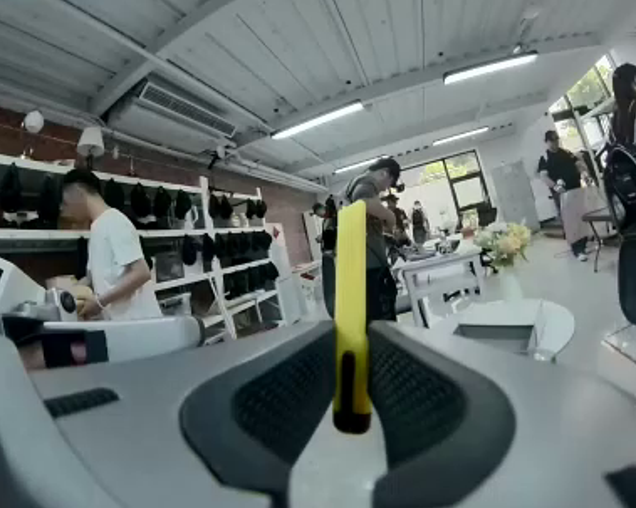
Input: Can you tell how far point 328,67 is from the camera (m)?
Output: 2.212
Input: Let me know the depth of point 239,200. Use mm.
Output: 3115
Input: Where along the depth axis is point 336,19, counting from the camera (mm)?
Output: 1541
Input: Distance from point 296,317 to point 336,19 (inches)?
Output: 145.5
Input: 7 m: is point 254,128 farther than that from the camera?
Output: no
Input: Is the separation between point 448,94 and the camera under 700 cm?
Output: yes
